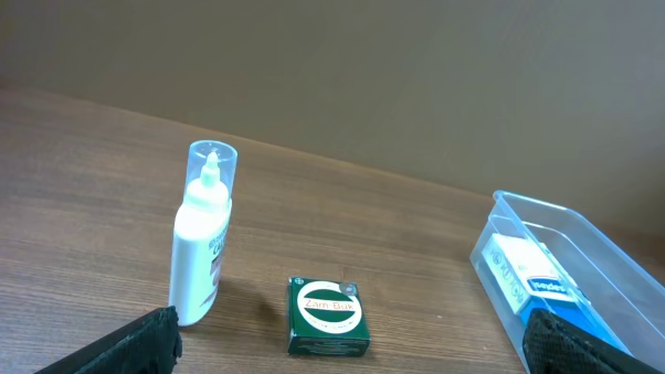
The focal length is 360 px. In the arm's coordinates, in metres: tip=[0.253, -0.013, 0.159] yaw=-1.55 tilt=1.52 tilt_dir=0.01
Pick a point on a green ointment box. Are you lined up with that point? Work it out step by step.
Green ointment box: at (325, 307)
Going straight down, the gripper lands: below the image
Offset right in the image ≈ 0.019 m
Offset up in the image ≈ 0.149 m
Image right, in the arm's axes = (cos(yaw), sin(yaw)) = (cos(-1.55), sin(-1.55)) = (0.021, -1.000)
Image up, in the arm's axes = (-sin(yaw), cos(yaw)) = (1.000, 0.021)
Move = offset right × image right + offset up × image up = 0.019 × (0.021, -1.000) + 0.149 × (1.000, 0.021) = (0.149, -0.016) m
New position = tip + move = (0.253, -0.013) + (0.149, -0.016) = (0.402, -0.029) m
Length of the move = √(0.149² + (-0.016)²) = 0.150 m
Lined up (within 0.02 m)? 0.150 ≥ 0.02, so no
